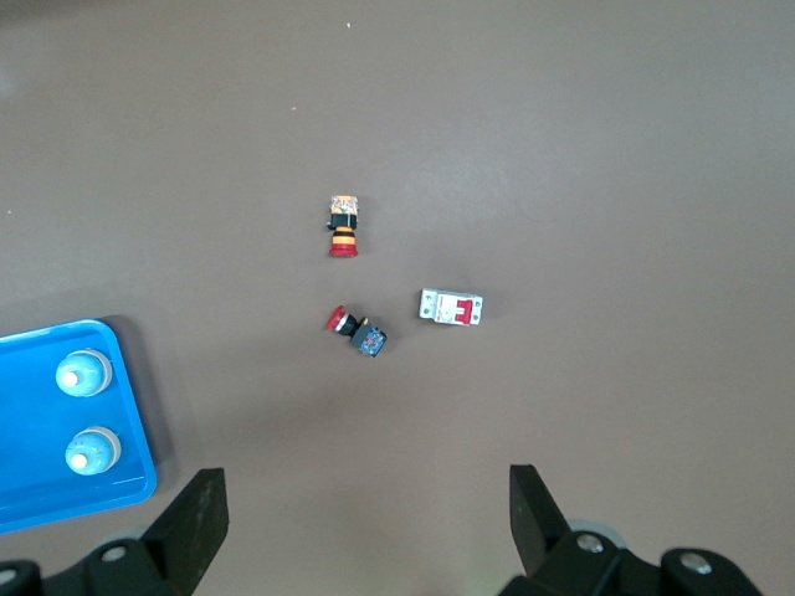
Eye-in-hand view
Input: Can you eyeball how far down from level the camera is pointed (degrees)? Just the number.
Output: 83
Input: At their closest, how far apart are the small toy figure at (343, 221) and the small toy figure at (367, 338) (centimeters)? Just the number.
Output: 6.5
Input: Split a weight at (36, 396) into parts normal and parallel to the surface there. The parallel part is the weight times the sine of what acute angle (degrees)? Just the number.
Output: 1
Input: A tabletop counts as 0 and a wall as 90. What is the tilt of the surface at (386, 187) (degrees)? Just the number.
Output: 0
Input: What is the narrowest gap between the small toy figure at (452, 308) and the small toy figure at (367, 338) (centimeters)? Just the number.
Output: 5.2
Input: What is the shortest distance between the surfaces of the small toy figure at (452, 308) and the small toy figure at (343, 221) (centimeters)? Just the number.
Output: 9.8
